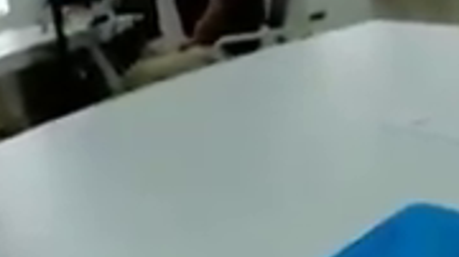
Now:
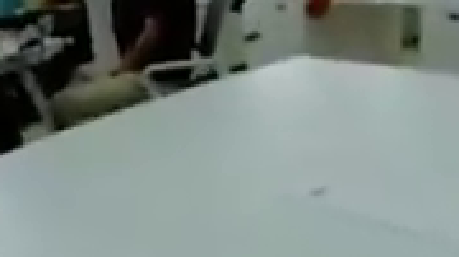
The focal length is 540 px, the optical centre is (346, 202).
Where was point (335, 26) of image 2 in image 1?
[401, 0]
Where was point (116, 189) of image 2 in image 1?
[215, 126]
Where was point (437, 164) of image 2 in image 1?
out of view
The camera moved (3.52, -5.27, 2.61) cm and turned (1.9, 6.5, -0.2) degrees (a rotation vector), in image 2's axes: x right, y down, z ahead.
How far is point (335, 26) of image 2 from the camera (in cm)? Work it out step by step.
Same point in image 1: (401, 0)
Lens distortion: too large to triangulate
Depth by eye ≈ 310.4 cm
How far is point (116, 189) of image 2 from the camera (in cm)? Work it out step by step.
Same point in image 1: (215, 126)
Lens distortion: too large to triangulate
Depth by eye ≈ 54.6 cm
